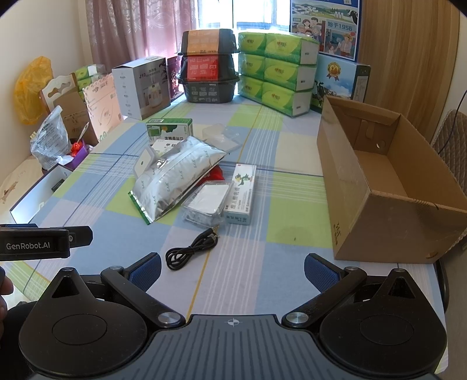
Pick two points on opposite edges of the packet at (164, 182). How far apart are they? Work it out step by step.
Physical size ≈ 17.1 cm
Opposite edges: (138, 210), (205, 142)
Size in pixels = √((205 - 138)² + (210 - 142)²) = 95 px
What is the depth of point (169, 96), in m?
0.67
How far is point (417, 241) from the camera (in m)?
0.22
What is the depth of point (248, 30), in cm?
55.5
